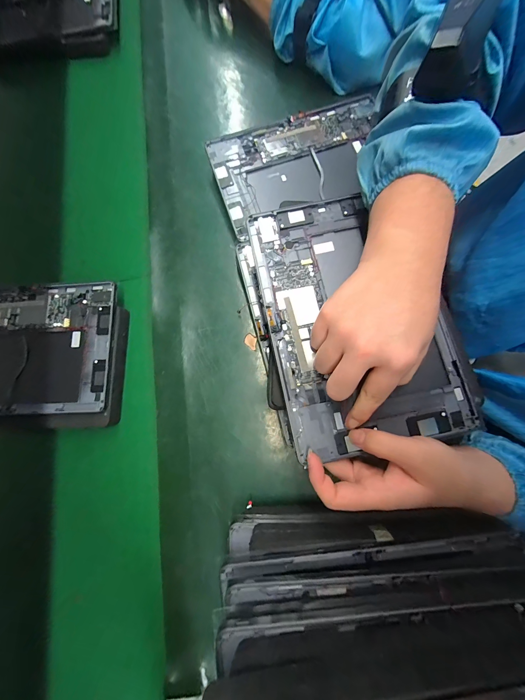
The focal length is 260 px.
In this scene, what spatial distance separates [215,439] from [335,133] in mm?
431

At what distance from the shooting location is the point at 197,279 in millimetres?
350

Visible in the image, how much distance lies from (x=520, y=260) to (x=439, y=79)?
15.3 cm

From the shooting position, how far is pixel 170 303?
34.3cm

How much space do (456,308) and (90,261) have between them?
0.467 m

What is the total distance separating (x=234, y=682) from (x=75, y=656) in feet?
0.953

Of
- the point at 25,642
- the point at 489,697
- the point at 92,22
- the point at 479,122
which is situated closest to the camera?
the point at 489,697

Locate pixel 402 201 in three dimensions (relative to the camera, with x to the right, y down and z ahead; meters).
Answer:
(0.108, -0.114, 0.201)

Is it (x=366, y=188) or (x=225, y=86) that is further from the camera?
(x=225, y=86)

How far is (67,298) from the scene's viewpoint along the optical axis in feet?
1.107

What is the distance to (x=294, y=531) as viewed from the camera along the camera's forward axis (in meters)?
0.238

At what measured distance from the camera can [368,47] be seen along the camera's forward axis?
1.080ft

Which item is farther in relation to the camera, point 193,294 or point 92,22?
point 92,22

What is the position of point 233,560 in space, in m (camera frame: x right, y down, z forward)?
(-0.024, 0.179, 0.222)

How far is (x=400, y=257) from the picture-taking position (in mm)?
197

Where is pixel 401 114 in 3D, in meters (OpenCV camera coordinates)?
(0.108, -0.183, 0.203)

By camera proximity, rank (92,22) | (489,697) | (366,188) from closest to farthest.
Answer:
1. (489,697)
2. (366,188)
3. (92,22)

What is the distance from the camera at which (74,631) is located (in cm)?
28.7

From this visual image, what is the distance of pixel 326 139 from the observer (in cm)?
35.6

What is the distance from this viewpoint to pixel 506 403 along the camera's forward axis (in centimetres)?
25.4

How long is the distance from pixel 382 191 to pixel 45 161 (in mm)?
651

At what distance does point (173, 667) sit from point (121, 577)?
10.2 centimetres

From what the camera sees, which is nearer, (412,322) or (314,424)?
(412,322)
